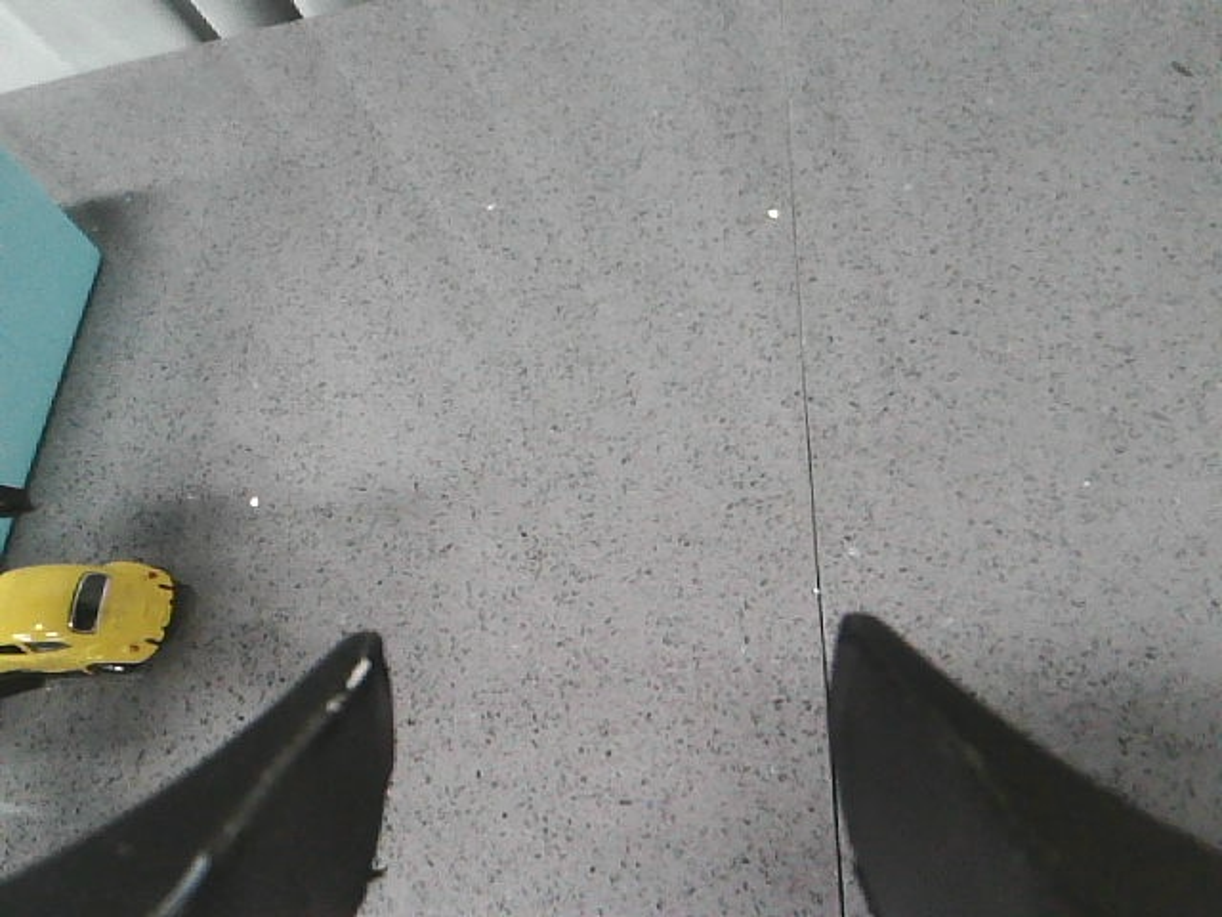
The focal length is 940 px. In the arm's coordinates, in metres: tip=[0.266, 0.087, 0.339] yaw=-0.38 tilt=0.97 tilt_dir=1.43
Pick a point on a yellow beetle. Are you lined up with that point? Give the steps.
Yellow beetle: pixel (69, 619)
Going straight down, the gripper lands at: (874, 907)
Offset right in the picture ≈ -0.301 m
Offset up in the picture ≈ 0.118 m
Picture right, in the arm's axes = (cos(yaw), sin(yaw)) = (cos(-0.38), sin(-0.38)) = (0.929, -0.371)
Picture up, in the arm's axes = (-sin(yaw), cos(yaw)) = (0.371, 0.929)
Move = offset right * picture right + offset up * picture up = -0.301 * (0.929, -0.371) + 0.118 * (0.371, 0.929) = (-0.236, 0.221) m
Target = tip + move = (0.266, 0.087) + (-0.236, 0.221) = (0.030, 0.308) m
Distance to move = sqrt((-0.236)^2 + 0.221^2) = 0.323 m
Lined up (within 0.02 m)? 0.323 >= 0.02, so no
